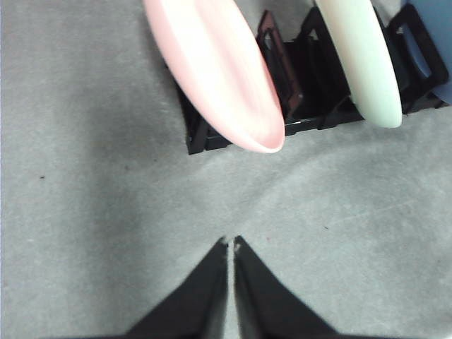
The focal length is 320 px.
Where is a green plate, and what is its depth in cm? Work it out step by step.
Position in the image: (360, 57)
Opposite edges: (343, 68), (388, 51)
Apparent size = √((388 - 343)² + (68 - 51)²) = 48 px
Physical size ≈ 4.0 cm
Distance = focal length · physical size / apparent size = 320 · 4.0 / 48 = 26.7 cm
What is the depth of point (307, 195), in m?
0.354
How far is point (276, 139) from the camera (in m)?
0.295
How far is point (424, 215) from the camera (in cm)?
38.2
